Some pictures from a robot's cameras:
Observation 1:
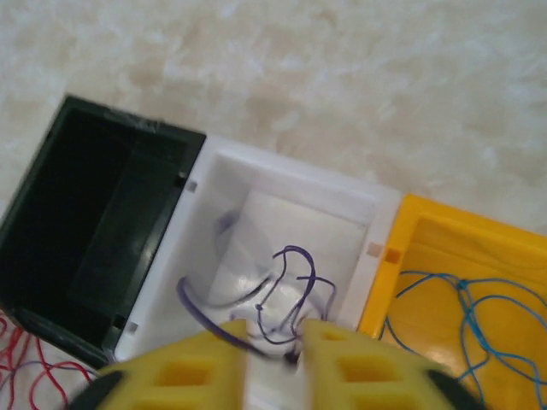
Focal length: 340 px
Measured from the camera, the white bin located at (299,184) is 21.0 cm away.
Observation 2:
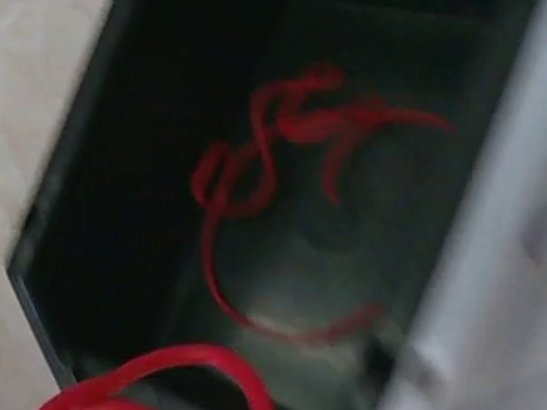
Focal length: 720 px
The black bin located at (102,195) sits 22.4 cm from the camera.
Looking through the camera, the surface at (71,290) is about 22.2 cm away.
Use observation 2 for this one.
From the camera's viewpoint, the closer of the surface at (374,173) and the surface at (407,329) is the surface at (407,329).
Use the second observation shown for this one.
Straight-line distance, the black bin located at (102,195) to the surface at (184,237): 5.1 cm.
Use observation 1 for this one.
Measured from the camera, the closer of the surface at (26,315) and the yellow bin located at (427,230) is the yellow bin located at (427,230).
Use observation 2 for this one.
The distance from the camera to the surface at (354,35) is 26.8 cm.
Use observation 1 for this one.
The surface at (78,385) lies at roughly 27.4 cm from the camera.
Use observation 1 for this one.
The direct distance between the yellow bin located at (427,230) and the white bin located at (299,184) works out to 8.0 cm.
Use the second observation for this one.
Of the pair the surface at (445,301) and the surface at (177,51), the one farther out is the surface at (177,51).
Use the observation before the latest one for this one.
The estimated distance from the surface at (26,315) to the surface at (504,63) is 41.0 cm.
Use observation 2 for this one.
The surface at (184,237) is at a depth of 26.8 cm.
